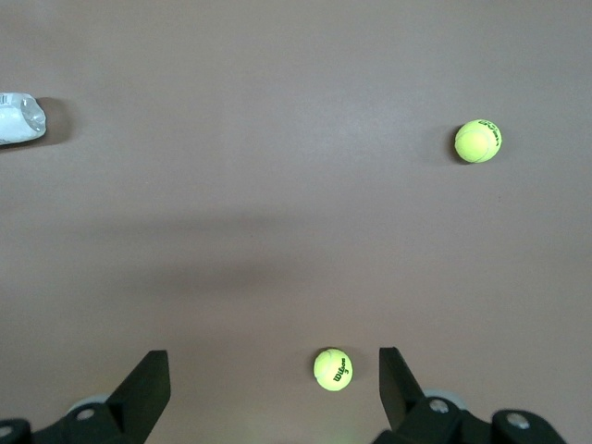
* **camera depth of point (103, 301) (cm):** 65.7
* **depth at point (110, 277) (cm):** 64.9
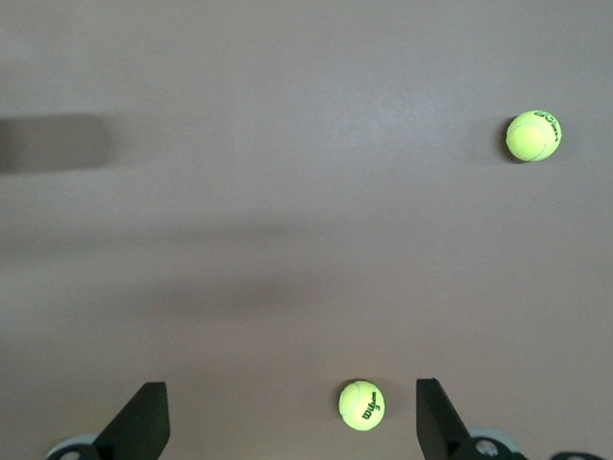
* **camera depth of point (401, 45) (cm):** 57.6
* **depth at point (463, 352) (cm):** 65.3
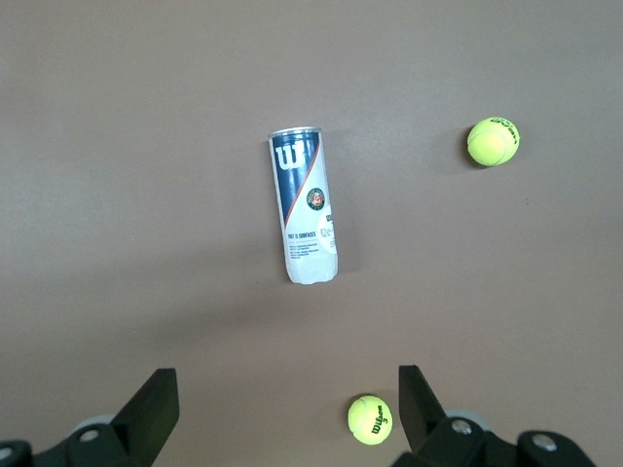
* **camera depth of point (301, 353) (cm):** 61.0
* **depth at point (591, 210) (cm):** 57.9
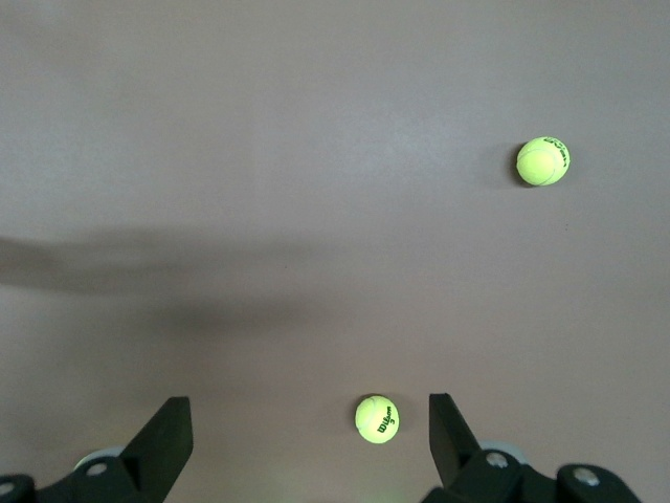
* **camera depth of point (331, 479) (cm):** 70.2
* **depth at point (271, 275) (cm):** 63.4
